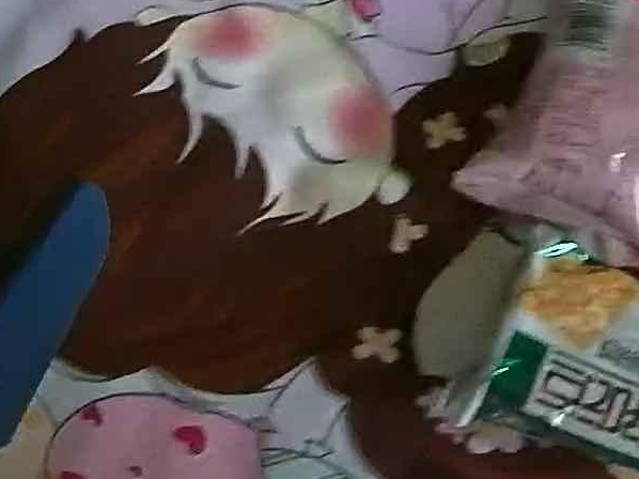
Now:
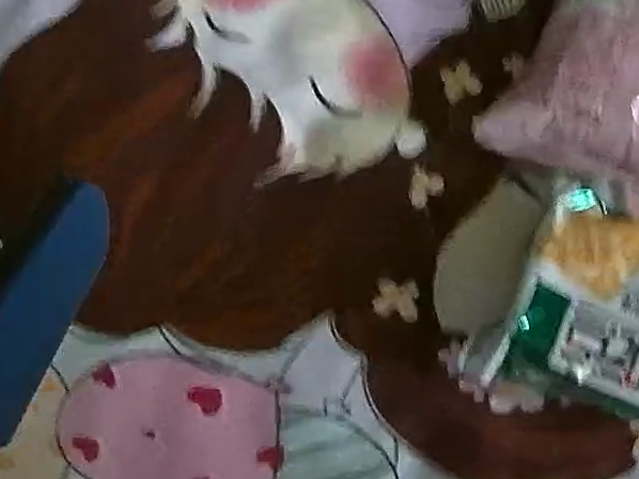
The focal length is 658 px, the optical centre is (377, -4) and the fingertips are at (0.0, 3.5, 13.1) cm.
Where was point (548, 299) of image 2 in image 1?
[526, 346]
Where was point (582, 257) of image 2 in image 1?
[560, 305]
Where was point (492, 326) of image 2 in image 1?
[470, 372]
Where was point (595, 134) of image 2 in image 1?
[575, 183]
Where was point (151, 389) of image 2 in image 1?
[137, 427]
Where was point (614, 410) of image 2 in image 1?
[592, 453]
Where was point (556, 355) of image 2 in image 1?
[533, 401]
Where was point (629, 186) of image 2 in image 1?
[608, 235]
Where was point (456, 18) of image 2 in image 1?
[440, 67]
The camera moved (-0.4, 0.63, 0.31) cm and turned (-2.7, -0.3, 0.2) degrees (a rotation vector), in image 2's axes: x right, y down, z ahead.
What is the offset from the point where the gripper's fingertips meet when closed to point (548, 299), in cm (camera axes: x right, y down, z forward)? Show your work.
Same point in image 1: (526, 346)
Lens distortion: large, but it has little effect on this depth
Corrected for the turn = (526, 346) rotated by (2.7, 0.3, -0.2) degrees = (527, 307)
Parallax in x = 527 - 548 = -21 px
Pixels from centre = 527 - 377 = 150 px
Depth = (focal length · move right - pixels from centre · move ahead) / parallax = (658 · (-0.4) - 150 · 0.31) / (-21) = (-263.2 - 46.5) / (-21) = -309.7 / (-21) = 14.7 cm
Right of the camera ≈ 4.3 cm
Down from the camera ≈ 7.5 cm
Offset = (right, down, depth) - fingertips = (4.3, 7.5, 14.7) - (0.0, 3.5, 13.1) = (4.3, 4.0, 1.6) cm
Would closing now pinch that exact spot? no
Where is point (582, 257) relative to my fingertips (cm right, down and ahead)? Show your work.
Same point in image 1: (560, 305)
Lens distortion: large, but it has little effect on this depth
Corrected for the turn = (560, 305) rotated by (2.7, 0.3, -0.2) degrees = (561, 268)
Parallax in x = 561 - 582 = -21 px
Pixels from centre = 561 - 377 = 184 px
Depth = (focal length · move right - pixels from centre · move ahead) / parallax = (658 · (-0.4) - 184 · 0.31) / (-21) = (-263.2 - 57.04) / (-21) = -320.24 / (-21) = 15.2 cm
Right of the camera ≈ 5.2 cm
Down from the camera ≈ 6.6 cm
Offset = (right, down, depth) - fingertips = (5.2, 6.6, 15.2) - (0.0, 3.5, 13.1) = (5.2, 3.1, 2.1) cm
Would closing now pinch that exact spot? no
